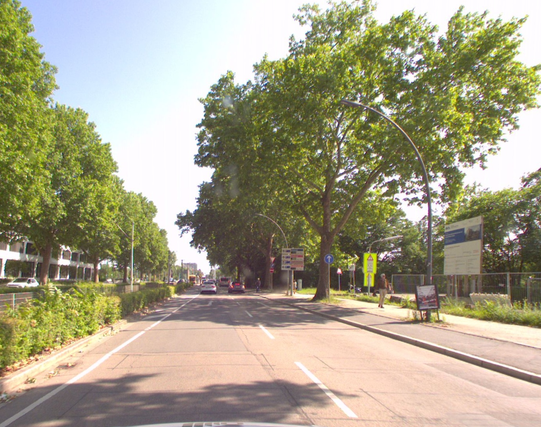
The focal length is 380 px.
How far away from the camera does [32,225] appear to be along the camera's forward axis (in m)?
40.0

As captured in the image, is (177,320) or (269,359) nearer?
(269,359)

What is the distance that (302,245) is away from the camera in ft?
141

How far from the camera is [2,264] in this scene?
5589 cm

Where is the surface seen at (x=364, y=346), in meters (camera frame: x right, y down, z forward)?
(2.36, 3.43, 9.96)

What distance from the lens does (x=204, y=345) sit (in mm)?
8740

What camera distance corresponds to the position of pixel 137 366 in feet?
21.3

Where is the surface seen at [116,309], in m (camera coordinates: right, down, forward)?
(-5.17, 3.10, 11.63)

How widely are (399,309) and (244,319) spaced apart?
10.7m

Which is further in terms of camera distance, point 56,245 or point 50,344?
point 56,245

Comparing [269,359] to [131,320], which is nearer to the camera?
[269,359]

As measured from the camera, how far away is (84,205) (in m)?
43.7

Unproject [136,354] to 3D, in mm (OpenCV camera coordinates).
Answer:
(-2925, 2985, 7511)

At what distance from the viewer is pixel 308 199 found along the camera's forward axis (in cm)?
2765

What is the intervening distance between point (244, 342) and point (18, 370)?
5310 millimetres

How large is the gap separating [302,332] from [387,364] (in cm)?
451

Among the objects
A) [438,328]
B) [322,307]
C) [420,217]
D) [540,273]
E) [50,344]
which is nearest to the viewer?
[50,344]

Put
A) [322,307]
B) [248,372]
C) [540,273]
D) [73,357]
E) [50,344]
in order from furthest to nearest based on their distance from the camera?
1. [540,273]
2. [322,307]
3. [73,357]
4. [50,344]
5. [248,372]

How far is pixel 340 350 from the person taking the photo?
9.14 metres

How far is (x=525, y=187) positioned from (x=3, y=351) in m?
39.7

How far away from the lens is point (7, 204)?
92.7ft

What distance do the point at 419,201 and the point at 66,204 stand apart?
4287cm

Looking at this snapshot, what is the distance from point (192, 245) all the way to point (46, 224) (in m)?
19.4
